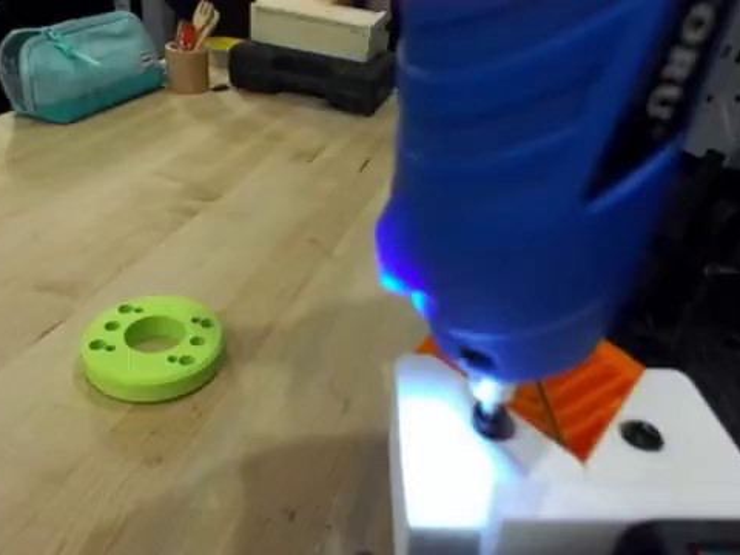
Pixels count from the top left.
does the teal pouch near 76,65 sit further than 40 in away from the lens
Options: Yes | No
No
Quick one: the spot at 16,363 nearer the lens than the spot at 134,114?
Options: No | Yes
Yes
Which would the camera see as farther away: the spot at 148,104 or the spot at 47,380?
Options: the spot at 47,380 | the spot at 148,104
the spot at 148,104
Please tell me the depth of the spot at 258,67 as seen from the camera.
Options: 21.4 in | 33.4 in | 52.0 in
33.4 in
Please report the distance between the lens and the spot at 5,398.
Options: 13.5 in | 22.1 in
13.5 in
